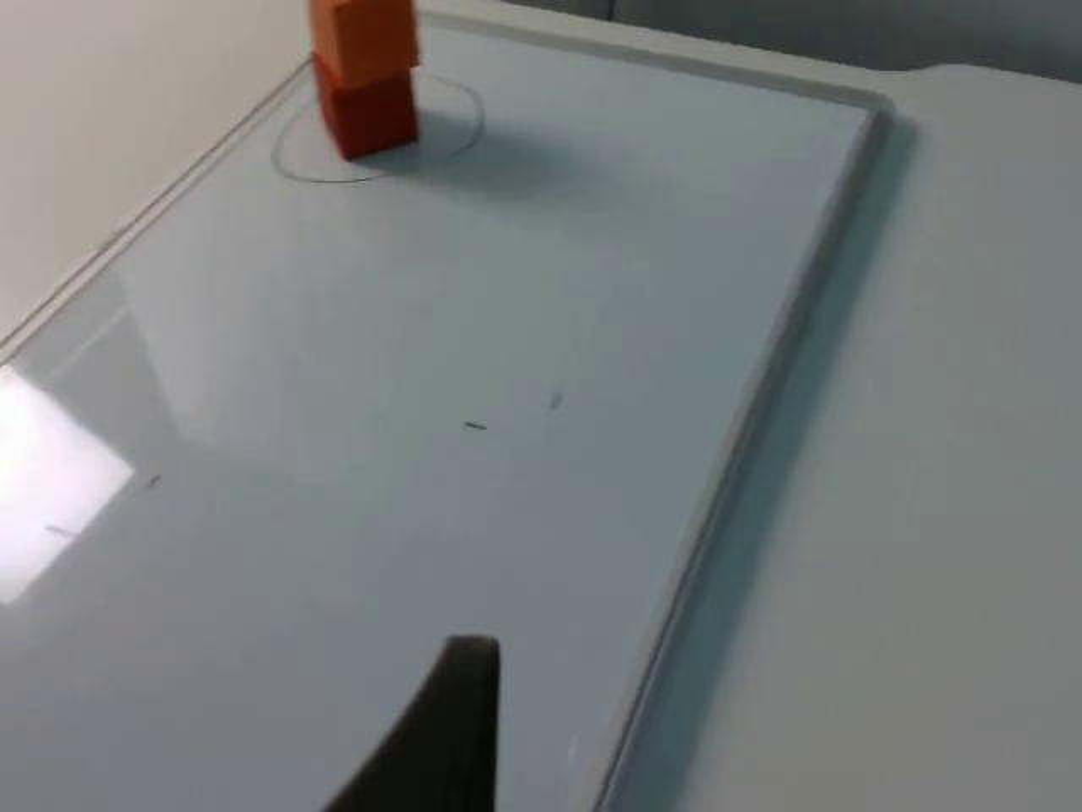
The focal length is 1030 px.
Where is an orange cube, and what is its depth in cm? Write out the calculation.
Pixel: (362, 38)
Opposite edges: (313, 44), (416, 44)
Apparent size = 416 − 313 = 103 px
True size ≈ 6.0 cm
Distance = focal length × true size / apparent size = 1030 × 6.0 / 103 = 60.0 cm
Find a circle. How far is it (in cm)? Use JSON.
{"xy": [448, 105], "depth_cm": 68.4}
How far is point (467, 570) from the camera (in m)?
0.442
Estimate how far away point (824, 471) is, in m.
0.477
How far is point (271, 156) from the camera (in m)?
0.654
